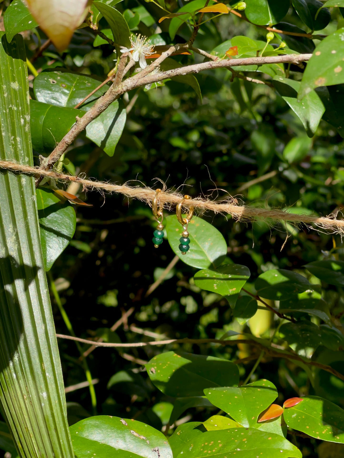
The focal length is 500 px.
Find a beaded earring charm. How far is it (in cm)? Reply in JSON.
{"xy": [184, 225], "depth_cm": 22.7}
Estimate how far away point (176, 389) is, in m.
0.260
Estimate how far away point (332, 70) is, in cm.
16.2
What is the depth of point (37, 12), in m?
0.125
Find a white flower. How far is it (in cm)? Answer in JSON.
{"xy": [139, 49], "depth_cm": 22.5}
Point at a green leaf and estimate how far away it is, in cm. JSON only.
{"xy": [190, 373], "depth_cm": 26.5}
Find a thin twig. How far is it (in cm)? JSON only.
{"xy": [152, 79], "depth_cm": 20.1}
